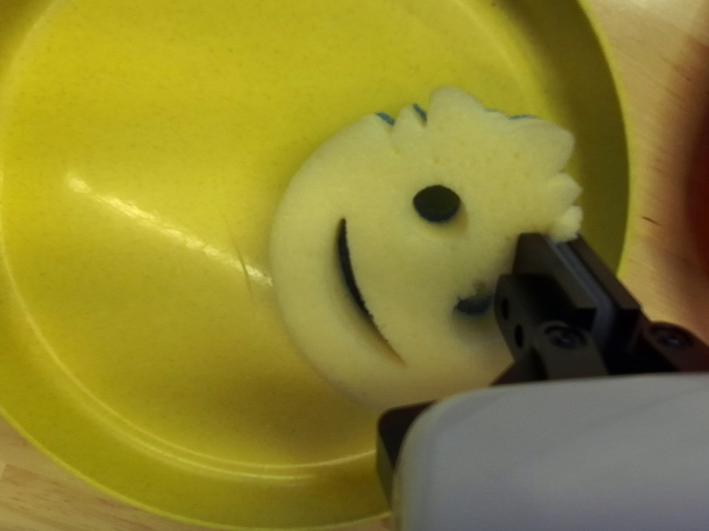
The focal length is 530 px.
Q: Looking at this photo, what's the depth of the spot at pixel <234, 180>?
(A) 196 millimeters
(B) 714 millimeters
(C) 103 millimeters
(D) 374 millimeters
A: (A)
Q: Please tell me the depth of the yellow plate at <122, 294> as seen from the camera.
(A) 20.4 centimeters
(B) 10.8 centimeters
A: (A)
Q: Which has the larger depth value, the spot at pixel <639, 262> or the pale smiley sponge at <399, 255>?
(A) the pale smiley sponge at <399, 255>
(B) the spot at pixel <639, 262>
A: (B)
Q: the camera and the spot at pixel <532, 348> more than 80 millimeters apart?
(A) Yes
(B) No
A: (A)
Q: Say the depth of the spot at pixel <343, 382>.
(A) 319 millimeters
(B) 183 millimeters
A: (B)
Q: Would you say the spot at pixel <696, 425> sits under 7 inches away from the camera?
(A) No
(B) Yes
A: (B)
